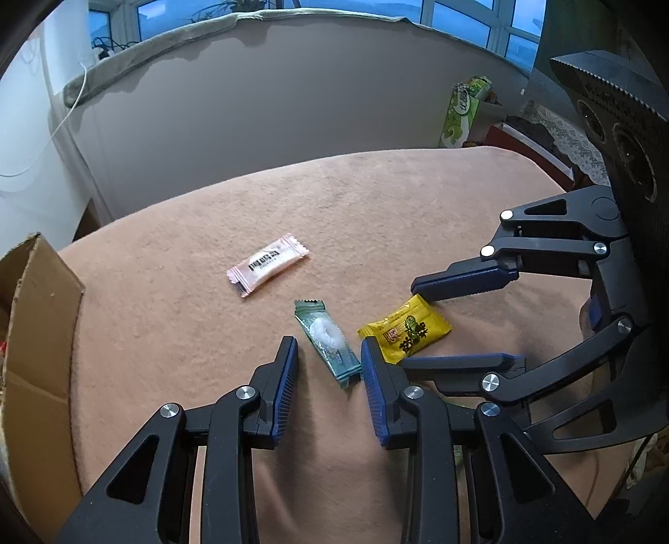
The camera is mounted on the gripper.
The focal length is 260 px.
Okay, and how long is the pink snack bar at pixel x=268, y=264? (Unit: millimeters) Around 49 millimetres
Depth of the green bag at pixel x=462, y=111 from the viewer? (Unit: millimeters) Around 618 millimetres
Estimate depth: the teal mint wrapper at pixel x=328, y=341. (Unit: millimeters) Around 118 millimetres
